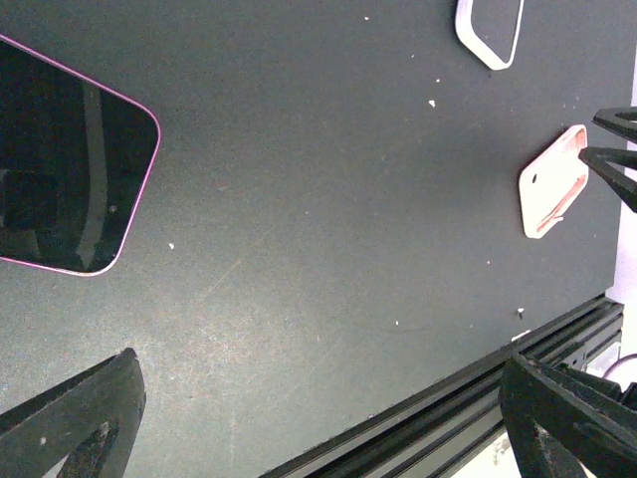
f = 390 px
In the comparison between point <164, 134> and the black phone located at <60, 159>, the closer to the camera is the black phone located at <60, 159>.
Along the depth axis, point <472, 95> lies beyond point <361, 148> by 7.0 cm.
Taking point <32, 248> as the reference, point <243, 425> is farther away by 7.4 cm.
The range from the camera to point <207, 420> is 19.8 cm.
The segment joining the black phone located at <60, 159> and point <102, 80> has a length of 3.7 cm.
